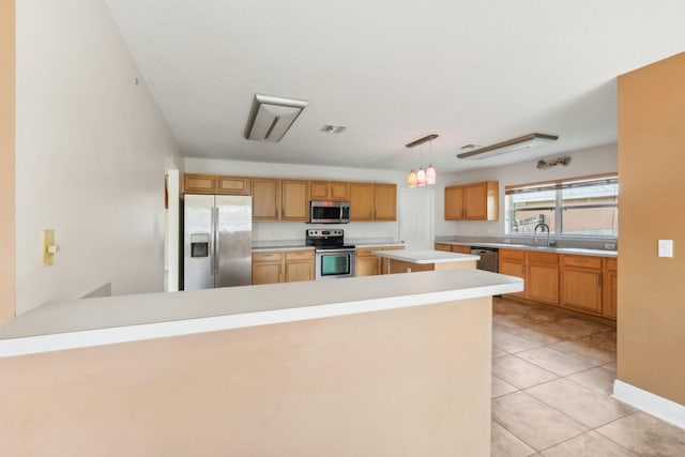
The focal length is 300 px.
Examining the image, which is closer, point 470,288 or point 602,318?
point 470,288

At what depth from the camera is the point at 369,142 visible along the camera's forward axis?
393 centimetres

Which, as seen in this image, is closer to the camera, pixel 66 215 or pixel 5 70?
pixel 5 70

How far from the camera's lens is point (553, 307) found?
14.5ft

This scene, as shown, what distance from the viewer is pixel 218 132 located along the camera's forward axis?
3.44 meters

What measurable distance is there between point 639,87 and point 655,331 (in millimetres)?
1665

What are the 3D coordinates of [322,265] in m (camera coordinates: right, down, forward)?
(-0.33, 0.63, 4.96)

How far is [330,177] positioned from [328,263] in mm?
1744

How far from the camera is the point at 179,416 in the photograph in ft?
3.18

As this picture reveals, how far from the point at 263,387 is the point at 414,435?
0.76m

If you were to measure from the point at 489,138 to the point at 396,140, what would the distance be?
3.78 feet

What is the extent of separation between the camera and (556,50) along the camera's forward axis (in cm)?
180

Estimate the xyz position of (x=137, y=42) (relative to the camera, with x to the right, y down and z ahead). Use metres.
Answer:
(-1.19, -1.08, 1.72)

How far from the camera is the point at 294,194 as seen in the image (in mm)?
5141

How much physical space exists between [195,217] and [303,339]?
11.2 ft

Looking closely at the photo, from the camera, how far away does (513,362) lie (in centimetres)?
277

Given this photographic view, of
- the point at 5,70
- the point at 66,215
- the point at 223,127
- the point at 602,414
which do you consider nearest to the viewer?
the point at 5,70

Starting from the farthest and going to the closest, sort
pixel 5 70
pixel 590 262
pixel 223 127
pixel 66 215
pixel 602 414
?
pixel 590 262, pixel 223 127, pixel 602 414, pixel 66 215, pixel 5 70

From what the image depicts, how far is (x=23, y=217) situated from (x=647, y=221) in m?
3.19

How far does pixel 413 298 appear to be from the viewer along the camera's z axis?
3.60 ft

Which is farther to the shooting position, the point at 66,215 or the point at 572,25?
the point at 572,25

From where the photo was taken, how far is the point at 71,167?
1.07 m

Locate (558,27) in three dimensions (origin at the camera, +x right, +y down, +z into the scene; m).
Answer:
(1.15, -1.08, 1.58)
